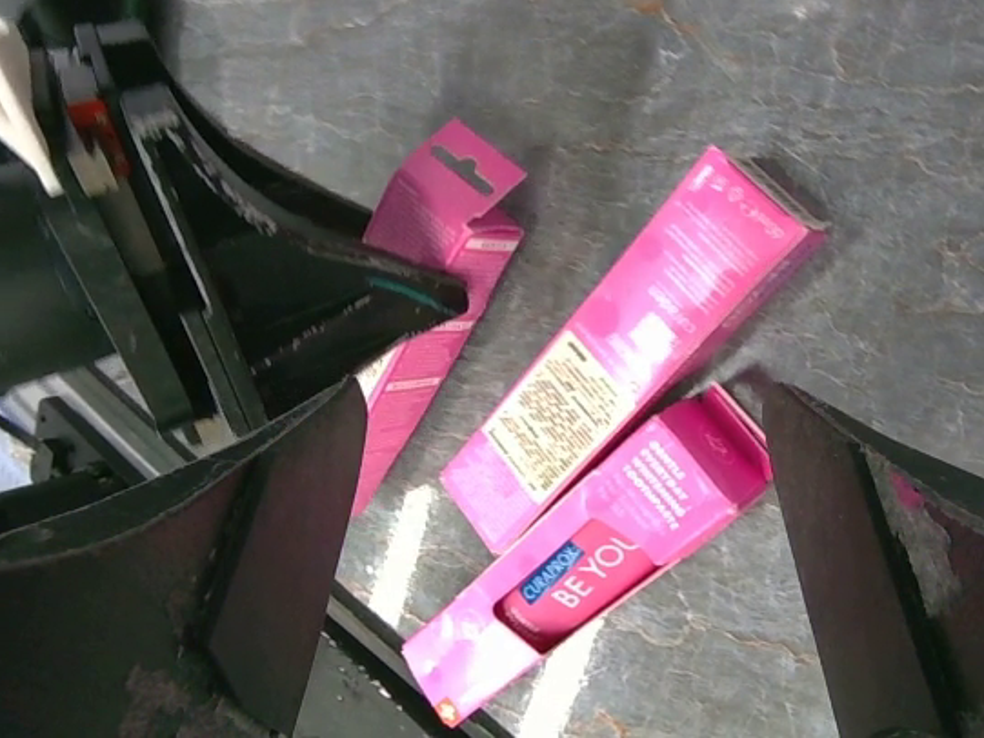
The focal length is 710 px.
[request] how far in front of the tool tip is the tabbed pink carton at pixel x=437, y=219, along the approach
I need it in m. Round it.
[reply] 0.10 m.
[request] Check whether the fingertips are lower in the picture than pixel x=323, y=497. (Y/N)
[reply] N.
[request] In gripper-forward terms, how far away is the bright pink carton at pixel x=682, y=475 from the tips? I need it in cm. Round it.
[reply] 2 cm.
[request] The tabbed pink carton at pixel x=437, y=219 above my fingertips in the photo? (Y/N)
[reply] Y.
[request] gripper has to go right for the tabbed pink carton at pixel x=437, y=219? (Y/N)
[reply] N.
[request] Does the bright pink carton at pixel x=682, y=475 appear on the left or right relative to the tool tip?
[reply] Right.
